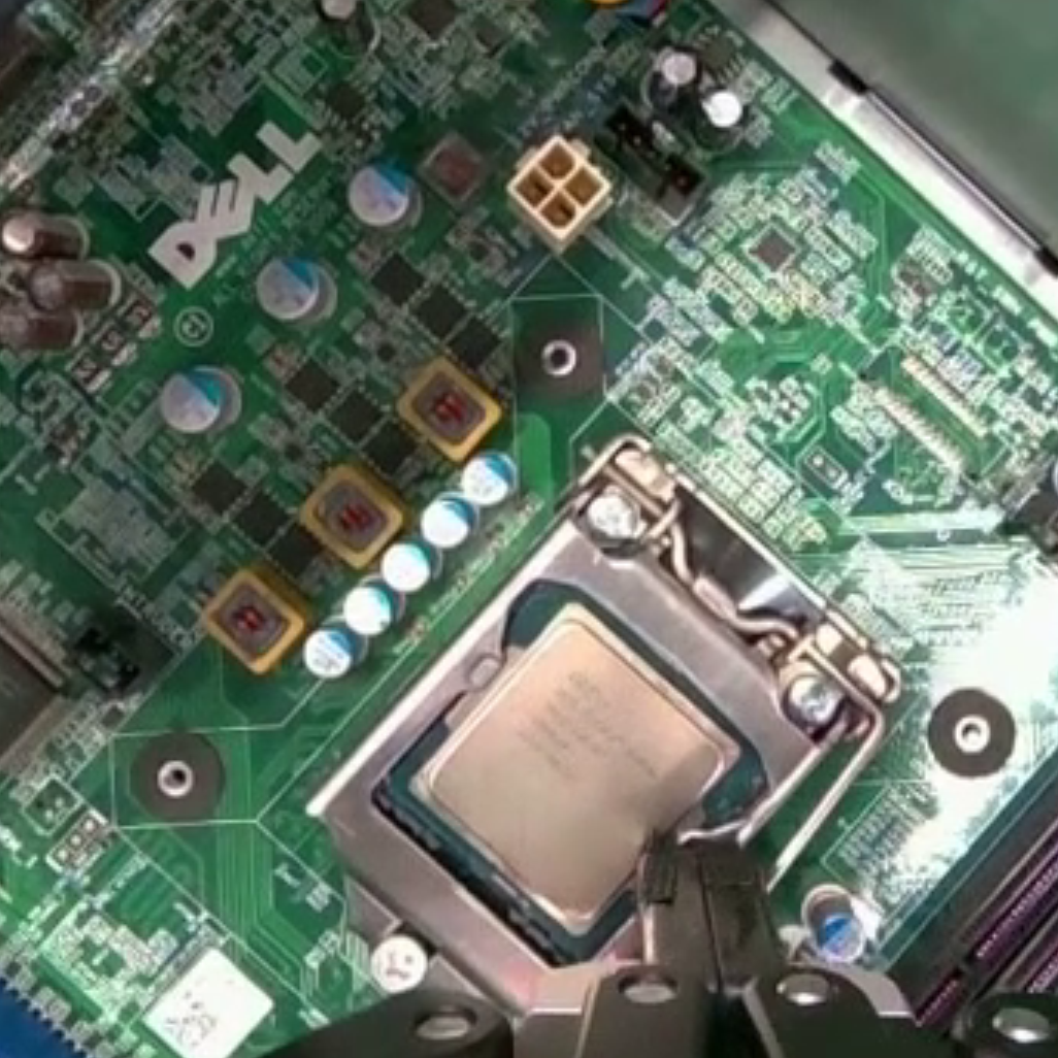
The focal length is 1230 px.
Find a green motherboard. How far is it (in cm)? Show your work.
Location: (771, 313)
Edges: (9, 985), (810, 100)
Size in the image = sqrt((810 - 9)**2 + (985 - 100)**2) = 1194 px
Physical size ~ 16.0 cm
Depth = focal length * physical size / size in the image = 1230 * 16.0 / 1194 = 16.5 cm
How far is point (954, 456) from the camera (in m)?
0.17
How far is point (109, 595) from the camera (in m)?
0.16
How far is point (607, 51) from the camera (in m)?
0.17
